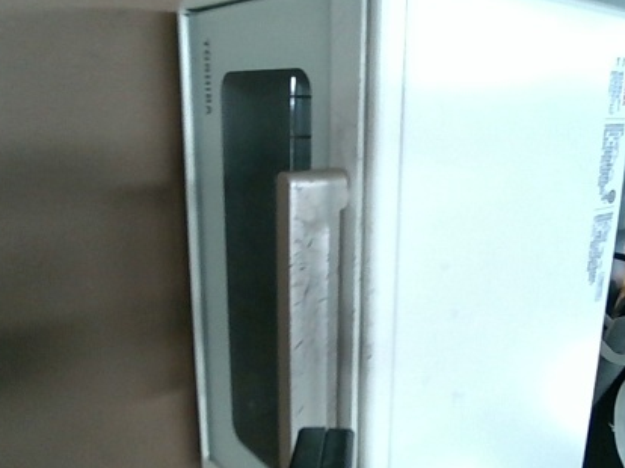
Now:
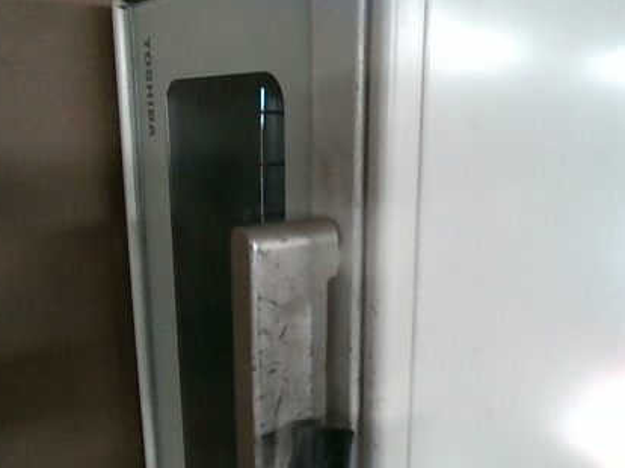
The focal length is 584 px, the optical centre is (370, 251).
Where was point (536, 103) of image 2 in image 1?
[489, 92]
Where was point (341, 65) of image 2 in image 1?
[350, 67]
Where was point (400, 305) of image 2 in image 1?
[388, 228]
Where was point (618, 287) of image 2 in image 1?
[563, 233]
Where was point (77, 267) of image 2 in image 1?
[145, 218]
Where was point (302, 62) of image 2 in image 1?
[324, 63]
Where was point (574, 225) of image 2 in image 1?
[523, 182]
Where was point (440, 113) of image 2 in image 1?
[416, 99]
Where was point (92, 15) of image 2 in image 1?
[161, 19]
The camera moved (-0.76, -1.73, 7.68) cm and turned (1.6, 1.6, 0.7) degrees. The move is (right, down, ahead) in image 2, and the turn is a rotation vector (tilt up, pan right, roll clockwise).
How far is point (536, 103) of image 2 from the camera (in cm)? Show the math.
In image 1: (489, 92)
Lens distortion: small
Without the rotation = (489, 92) rotated by (-1.6, -1.6, -0.7) degrees = (469, 109)
Shift in x = 469 − 536 = -67 px
Pixels from centre = 469 − 370 = 99 px
Depth = (focal length × move right − pixels from centre × move ahead) ÷ shift = (584 × (-0.76) − 99 × 7.68) ÷ (-67) = (-443.84 − 760.32) ÷ (-67) = -1204.16 ÷ (-67) = 18.0 cm
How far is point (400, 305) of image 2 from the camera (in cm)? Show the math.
In image 1: (388, 228)
Lens distortion: small
Without the rotation = (388, 228) rotated by (-1.6, -1.6, -0.7) degrees = (371, 244)
Shift in y = 244 − 305 = -61 px
Pixels from centre = 244 − 251 = -7 px
Depth = (focal length × move down − pixels from centre × move ahead) ÷ shift = (584 × (-1.73) − (-7) × 7.68) ÷ (-61) = (-1010.32 − (-53.76)) ÷ (-61) = -956.56 ÷ (-61) = 15.7 cm
